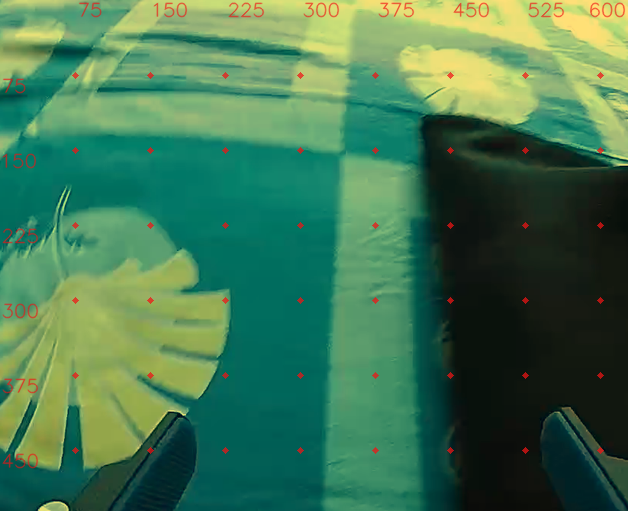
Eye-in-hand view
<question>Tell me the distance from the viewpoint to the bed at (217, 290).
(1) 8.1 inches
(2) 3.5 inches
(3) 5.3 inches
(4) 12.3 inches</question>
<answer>1</answer>
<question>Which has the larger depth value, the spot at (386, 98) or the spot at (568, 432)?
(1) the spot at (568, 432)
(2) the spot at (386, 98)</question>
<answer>2</answer>
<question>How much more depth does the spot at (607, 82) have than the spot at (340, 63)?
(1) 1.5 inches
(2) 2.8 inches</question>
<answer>2</answer>
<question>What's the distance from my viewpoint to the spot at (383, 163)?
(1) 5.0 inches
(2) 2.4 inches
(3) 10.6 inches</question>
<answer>3</answer>
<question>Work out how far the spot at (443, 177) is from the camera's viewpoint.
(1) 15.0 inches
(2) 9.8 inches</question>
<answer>2</answer>
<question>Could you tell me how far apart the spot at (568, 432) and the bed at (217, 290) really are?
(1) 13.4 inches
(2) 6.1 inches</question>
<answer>2</answer>
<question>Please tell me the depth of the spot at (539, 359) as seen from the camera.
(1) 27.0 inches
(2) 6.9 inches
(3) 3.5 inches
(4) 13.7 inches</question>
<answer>2</answer>
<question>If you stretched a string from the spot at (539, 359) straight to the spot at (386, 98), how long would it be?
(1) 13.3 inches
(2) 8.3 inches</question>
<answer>2</answer>
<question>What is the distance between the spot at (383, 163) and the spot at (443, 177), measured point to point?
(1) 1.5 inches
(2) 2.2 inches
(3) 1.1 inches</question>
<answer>1</answer>
